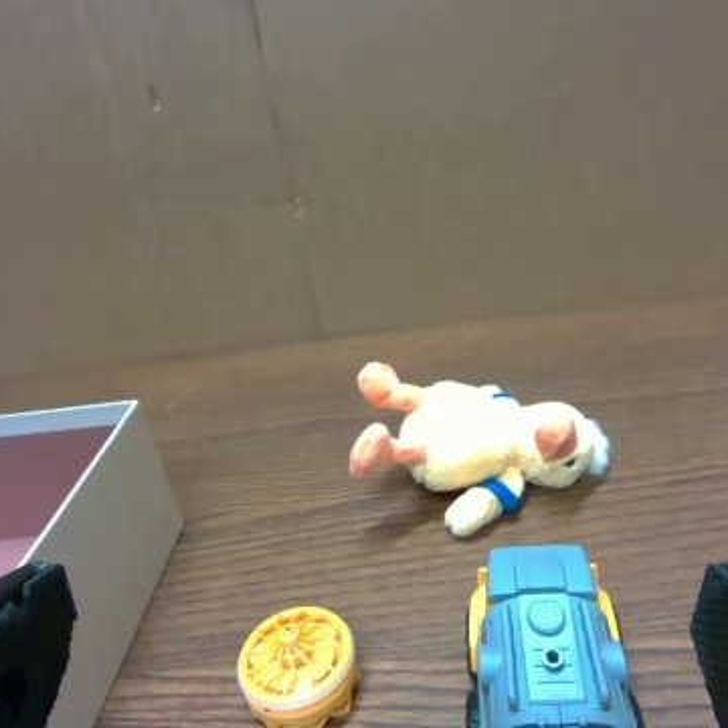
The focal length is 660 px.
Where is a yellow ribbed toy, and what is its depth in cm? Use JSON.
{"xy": [296, 668], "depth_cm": 28.1}
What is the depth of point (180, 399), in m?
0.577
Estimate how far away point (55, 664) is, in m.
0.093
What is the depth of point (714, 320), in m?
0.560
